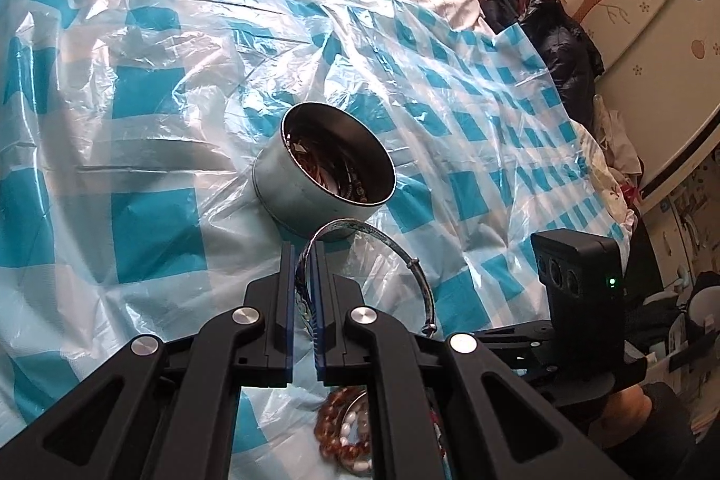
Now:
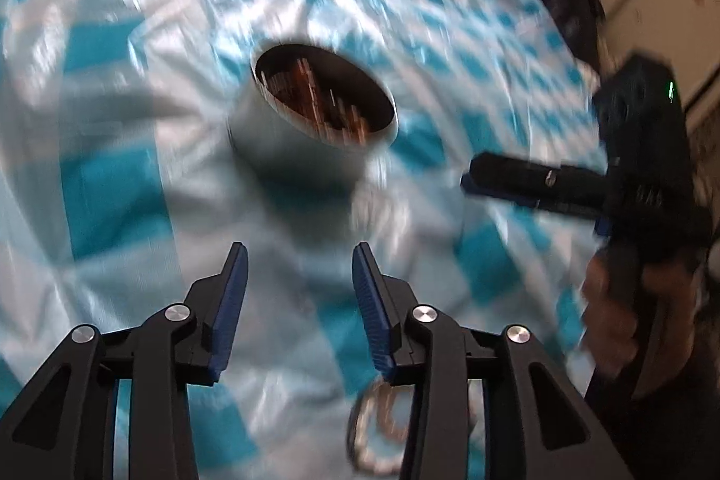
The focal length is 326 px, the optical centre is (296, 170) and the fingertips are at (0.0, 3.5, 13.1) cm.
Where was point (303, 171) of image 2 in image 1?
[313, 221]
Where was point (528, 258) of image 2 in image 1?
[499, 302]
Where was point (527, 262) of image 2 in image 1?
[498, 306]
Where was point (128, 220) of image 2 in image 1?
[169, 253]
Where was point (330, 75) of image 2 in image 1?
[341, 136]
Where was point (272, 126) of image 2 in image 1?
[292, 182]
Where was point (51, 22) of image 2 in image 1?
[99, 60]
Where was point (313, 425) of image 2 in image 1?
[307, 423]
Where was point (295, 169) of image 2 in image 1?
[307, 219]
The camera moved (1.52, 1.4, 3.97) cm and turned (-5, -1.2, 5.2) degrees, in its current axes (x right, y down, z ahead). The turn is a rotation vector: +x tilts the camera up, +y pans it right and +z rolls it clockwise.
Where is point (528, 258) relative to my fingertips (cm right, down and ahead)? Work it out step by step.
In image 1: (499, 302)
Lens distortion: significant, but it mostly cancels in the depth
With the camera's turn undone = (499, 302) rotated by (5, 1.2, -5.2) degrees = (512, 253)
Disparity in x = 512 - 528 = -16 px
Pixels from centre = 512 - 296 = 216 px
Depth = (focal length * move right - pixels from centre * move ahead) / disparity = (326 * 1.52 - 216 * 3.97) / (-16) = (495.52 - 857.52) / (-16) = -362 / (-16) = 22.6 cm
Right of the camera: about 20.5 cm
Down from the camera: about 7.8 cm
From the fingertips = (right, down, depth) - fingertips = (20.5, 7.8, 22.6) - (0.0, 3.5, 13.1) = (20.5, 4.3, 9.5) cm
Would the fingertips close on that exact spot? no
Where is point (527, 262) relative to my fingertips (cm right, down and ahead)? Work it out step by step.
In image 1: (498, 306)
Lens distortion: too large to triangulate
Depth: about 21.4 cm
Right of the camera: about 19.4 cm
Down from the camera: about 7.8 cm
From the fingertips = (right, down, depth) - fingertips = (19.4, 7.8, 21.4) - (0.0, 3.5, 13.1) = (19.4, 4.3, 8.3) cm
Would the fingertips close on that exact spot? no
